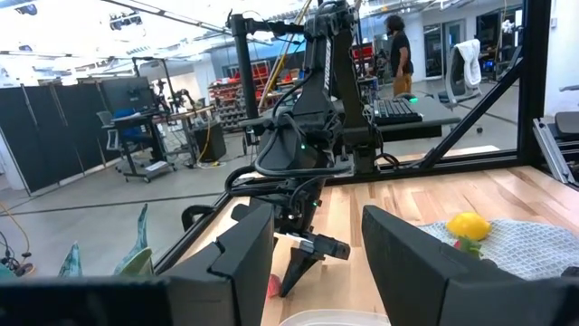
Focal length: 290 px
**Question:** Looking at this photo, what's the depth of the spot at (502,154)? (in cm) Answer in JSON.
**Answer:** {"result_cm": 78.1}

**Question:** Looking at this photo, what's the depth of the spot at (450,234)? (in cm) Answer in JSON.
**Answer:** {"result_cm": 50.1}

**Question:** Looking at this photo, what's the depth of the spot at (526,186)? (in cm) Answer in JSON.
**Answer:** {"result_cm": 63.0}

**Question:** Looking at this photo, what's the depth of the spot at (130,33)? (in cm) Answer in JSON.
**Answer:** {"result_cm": 478.1}

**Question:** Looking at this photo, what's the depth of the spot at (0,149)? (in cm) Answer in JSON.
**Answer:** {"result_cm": 386.7}

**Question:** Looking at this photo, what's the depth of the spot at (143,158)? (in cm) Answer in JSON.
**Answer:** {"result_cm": 450.2}

